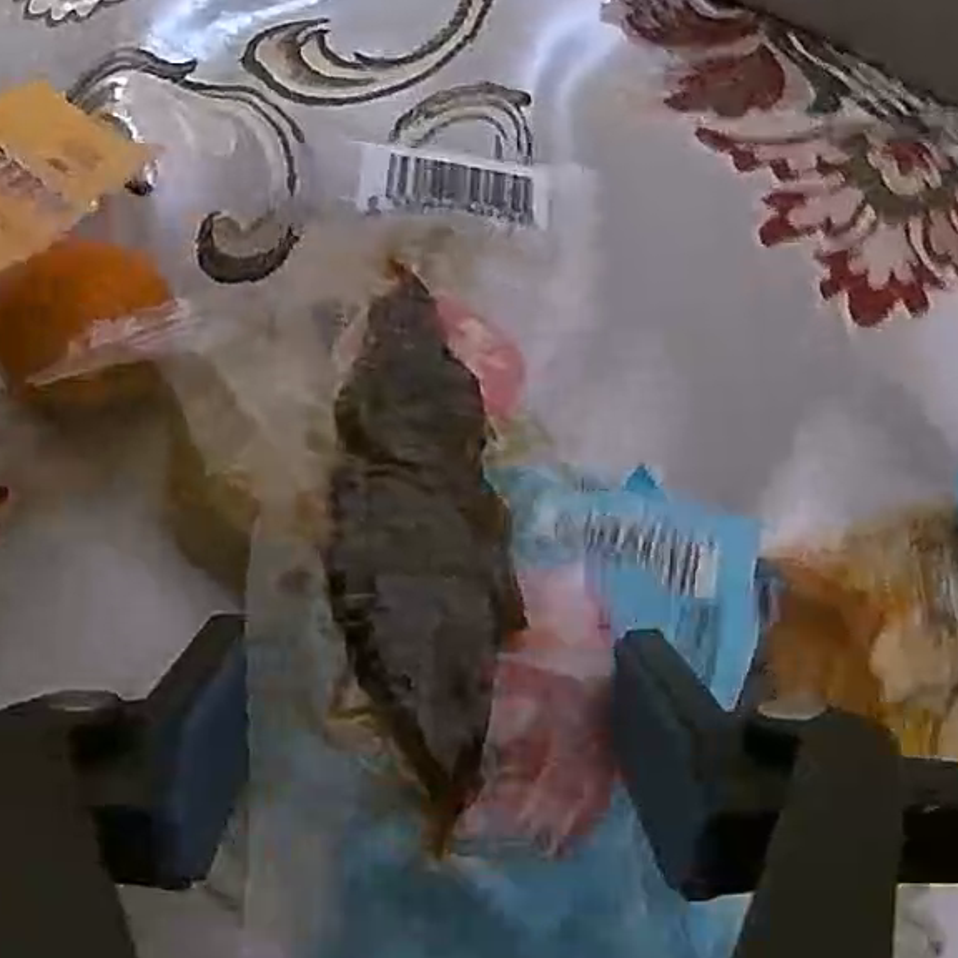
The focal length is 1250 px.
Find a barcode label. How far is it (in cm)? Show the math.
Pixel: (401, 183)
Edges: (360, 178), (545, 196)
Size in pixels = √((545 − 360)² + (196 − 178)²) = 186 px
Real size ≈ 3.8 cm
Depth = focal length × real size / size in pixels = 1250 × 3.8 / 186 = 25.5 cm
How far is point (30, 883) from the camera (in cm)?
6.7
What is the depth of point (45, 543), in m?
0.191
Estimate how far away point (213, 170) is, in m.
0.248
